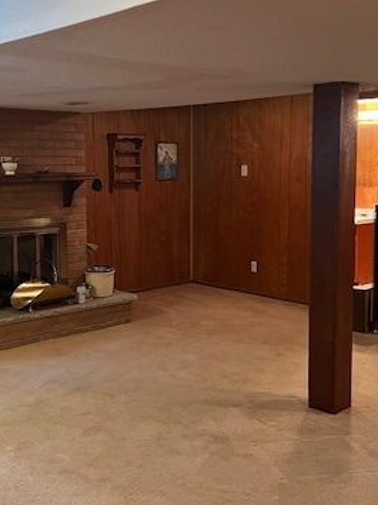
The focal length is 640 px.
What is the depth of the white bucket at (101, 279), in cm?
547.7
